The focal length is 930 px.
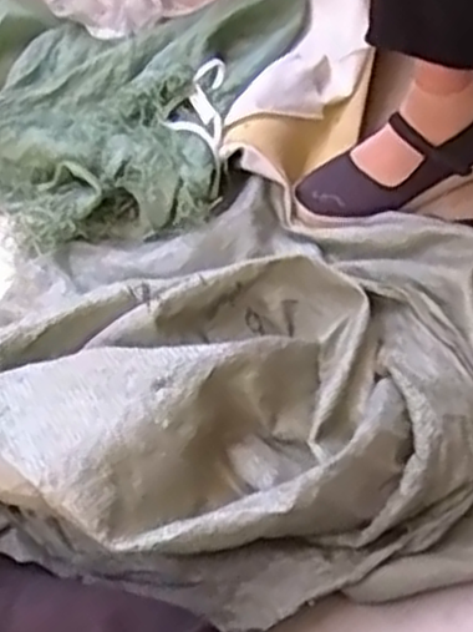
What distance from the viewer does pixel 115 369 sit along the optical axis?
2.391 feet

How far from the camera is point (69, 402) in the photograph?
71.2 centimetres

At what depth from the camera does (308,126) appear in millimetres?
1076

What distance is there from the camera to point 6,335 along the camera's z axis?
2.708ft

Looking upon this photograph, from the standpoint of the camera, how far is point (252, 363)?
2.445ft

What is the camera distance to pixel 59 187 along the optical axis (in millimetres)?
1023

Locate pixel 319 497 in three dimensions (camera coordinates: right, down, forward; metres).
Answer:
(0.060, 0.132, 0.673)

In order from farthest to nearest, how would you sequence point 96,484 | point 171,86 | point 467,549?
point 171,86, point 467,549, point 96,484

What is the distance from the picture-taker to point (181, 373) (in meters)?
0.712

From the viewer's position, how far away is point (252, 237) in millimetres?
954

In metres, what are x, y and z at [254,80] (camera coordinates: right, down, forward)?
(0.021, -0.268, 1.050)

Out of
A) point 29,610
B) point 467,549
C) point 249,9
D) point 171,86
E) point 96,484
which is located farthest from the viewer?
point 249,9

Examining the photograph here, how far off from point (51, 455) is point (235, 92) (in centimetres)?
53.0

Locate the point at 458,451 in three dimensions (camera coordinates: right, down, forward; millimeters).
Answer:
(174, 106, 725)

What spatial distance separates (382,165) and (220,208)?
0.183 m

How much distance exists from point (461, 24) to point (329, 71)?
0.280 meters

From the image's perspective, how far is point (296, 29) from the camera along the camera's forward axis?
1170 mm

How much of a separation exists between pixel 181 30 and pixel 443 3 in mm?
405

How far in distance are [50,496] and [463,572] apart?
1.083 feet

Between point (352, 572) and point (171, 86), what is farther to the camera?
point (171, 86)

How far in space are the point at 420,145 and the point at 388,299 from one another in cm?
24.2

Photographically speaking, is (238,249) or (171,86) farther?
(171,86)

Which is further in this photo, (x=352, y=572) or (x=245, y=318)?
(x=245, y=318)
